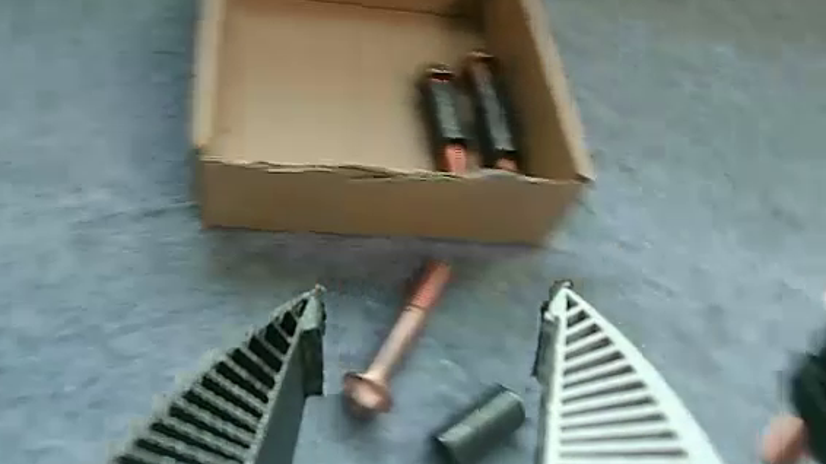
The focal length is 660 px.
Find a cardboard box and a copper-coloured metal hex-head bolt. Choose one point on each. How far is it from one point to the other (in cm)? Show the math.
Cardboard box: pixel (324, 18), depth ≈ 34.9 cm
Copper-coloured metal hex-head bolt: pixel (367, 390), depth ≈ 22.8 cm
Gap across the image ≈ 16.5 cm
Depth gap = 34.9 - 22.8 = 12.1 cm
Total distance = √(gap across the image² + depth gap²) = √(16.5² + 12.1²) = 20.5 cm
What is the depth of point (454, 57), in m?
0.348
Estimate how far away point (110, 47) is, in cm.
31.9
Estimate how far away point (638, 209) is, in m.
0.312
